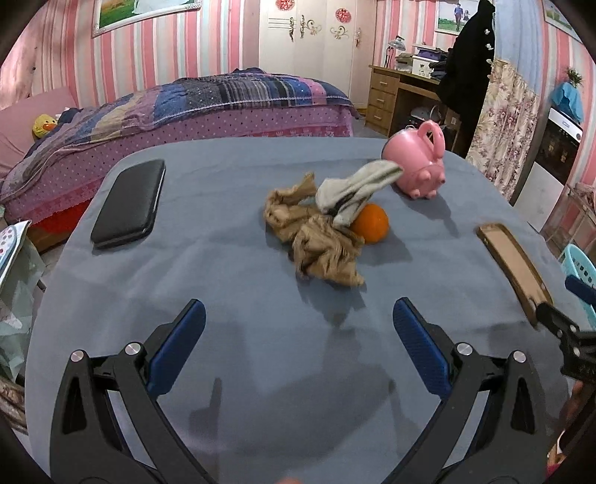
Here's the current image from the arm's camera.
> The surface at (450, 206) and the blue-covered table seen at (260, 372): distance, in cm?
30cm
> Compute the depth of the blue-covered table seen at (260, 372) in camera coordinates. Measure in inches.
5in
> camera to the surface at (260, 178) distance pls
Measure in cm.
27cm
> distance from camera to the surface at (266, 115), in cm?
95cm
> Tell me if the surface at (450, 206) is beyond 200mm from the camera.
yes
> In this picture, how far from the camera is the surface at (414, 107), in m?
1.90m
